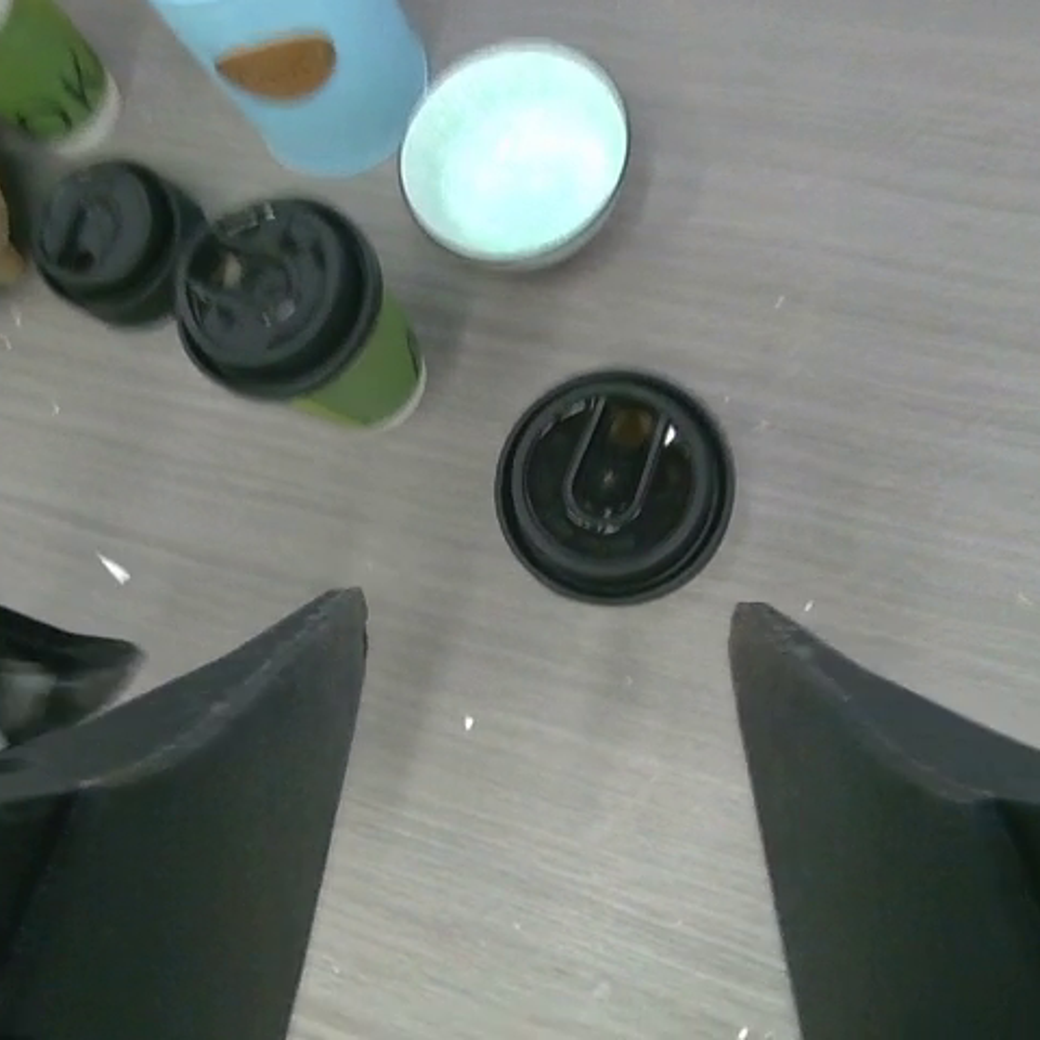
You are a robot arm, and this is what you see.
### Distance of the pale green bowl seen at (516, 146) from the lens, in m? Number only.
0.435

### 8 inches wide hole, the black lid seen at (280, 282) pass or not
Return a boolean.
True

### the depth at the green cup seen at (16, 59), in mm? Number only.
440

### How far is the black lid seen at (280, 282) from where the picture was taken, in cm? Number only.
33.8

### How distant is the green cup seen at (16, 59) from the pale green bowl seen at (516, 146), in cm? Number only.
26.7

